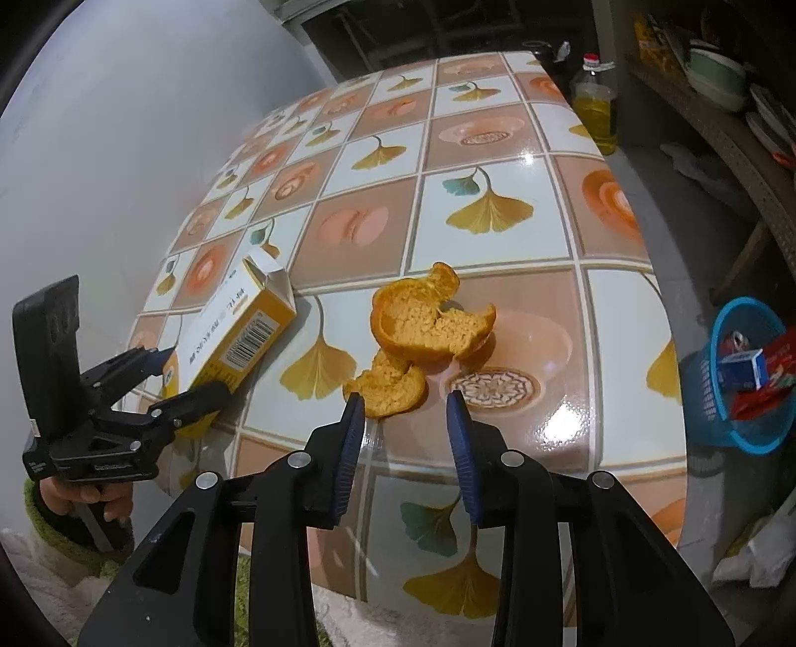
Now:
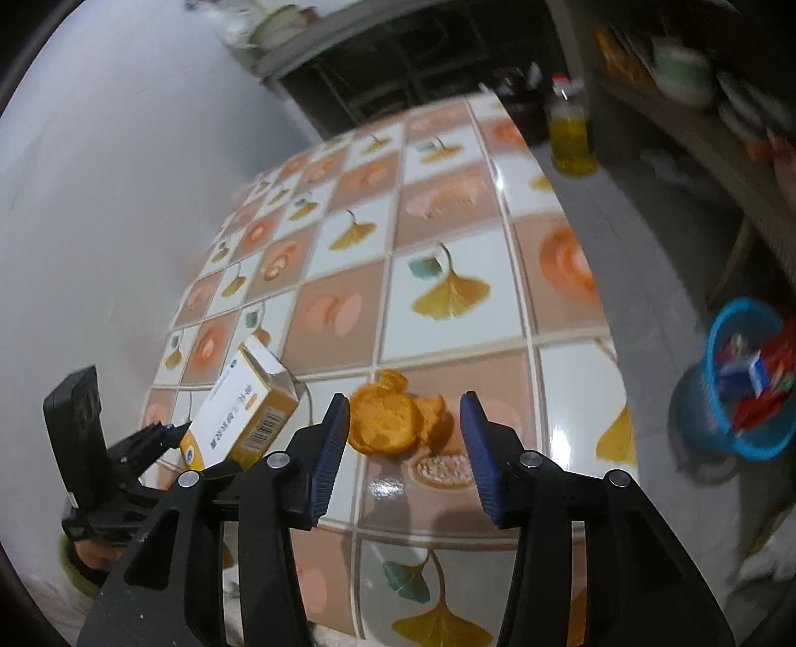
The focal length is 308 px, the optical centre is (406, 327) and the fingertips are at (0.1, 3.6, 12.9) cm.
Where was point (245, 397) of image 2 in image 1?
[234, 301]
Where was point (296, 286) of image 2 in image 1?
[312, 203]
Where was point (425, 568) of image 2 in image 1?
[454, 511]
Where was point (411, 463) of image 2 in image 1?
[443, 380]
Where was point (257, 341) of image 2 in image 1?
[263, 252]
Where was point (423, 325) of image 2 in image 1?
[458, 238]
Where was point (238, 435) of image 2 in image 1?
[218, 344]
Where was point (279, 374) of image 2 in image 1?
[276, 272]
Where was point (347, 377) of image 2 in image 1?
[368, 288]
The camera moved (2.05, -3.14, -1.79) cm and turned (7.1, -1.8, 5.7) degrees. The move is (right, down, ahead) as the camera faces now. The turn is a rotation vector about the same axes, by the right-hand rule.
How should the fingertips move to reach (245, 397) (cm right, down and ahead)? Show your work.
Match in image 1: (234, 301)
Lens distortion: too large to triangulate
Depth by eye ≈ 18.5 cm
Right of the camera ≈ -11.0 cm
Down from the camera ≈ 4.7 cm
From the fingertips = (right, down, depth) - fingertips = (-11.0, 4.7, 18.5) - (0.1, 3.6, 12.9) = (-11.1, 1.1, 5.6) cm
Would closing now pinch that exact spot? no
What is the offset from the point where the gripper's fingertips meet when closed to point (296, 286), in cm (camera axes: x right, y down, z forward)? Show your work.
Match in image 1: (312, 203)
Lens distortion: too large to triangulate
Depth by eye ≈ 27.7 cm
Right of the camera ≈ -10.5 cm
Down from the camera ≈ -3.9 cm
From the fingertips = (right, down, depth) - fingertips = (-10.5, -3.9, 27.7) - (0.1, 3.6, 12.9) = (-10.6, -7.5, 14.8) cm
Would closing now pinch that exact spot? no
